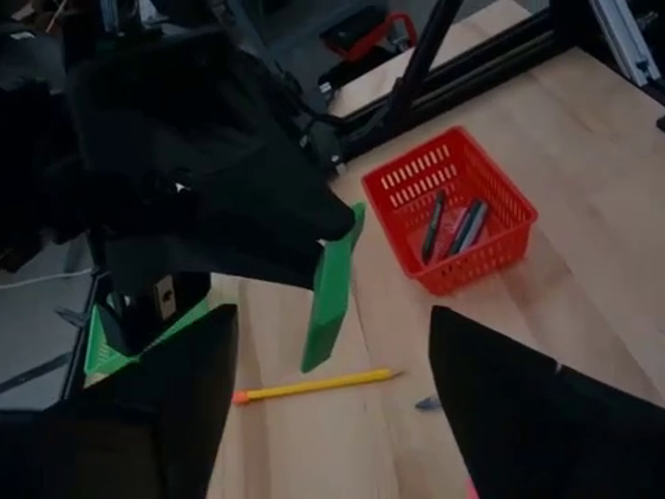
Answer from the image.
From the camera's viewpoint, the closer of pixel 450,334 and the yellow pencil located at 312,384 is pixel 450,334.
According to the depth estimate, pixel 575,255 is 38.7cm from the camera.
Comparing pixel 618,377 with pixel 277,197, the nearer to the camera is pixel 277,197.
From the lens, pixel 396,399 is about 37.8cm away.
